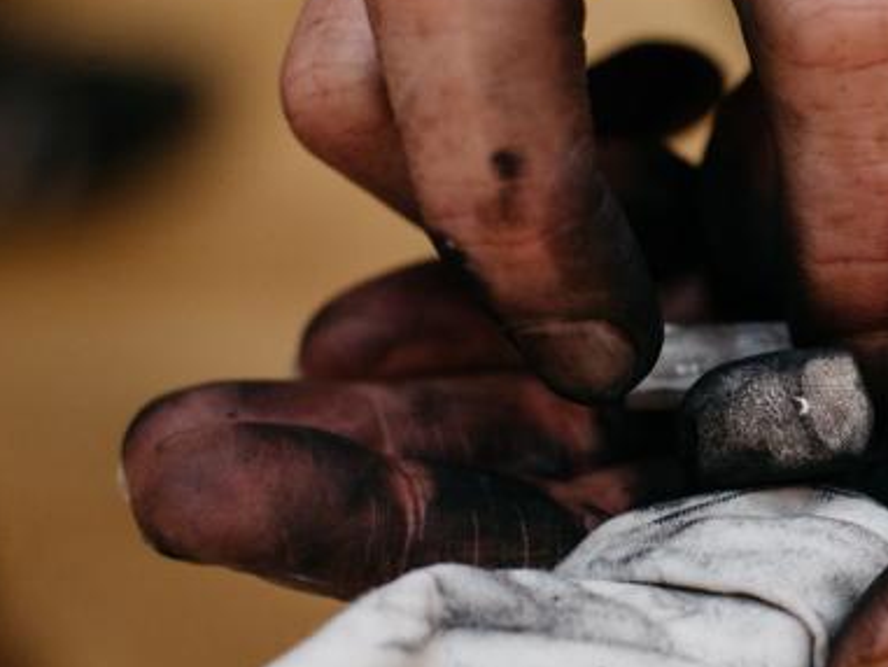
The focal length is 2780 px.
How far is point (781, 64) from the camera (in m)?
0.312
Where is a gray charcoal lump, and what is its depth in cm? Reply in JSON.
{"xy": [777, 418], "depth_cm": 31.7}
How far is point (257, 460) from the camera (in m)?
0.315
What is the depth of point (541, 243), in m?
0.305
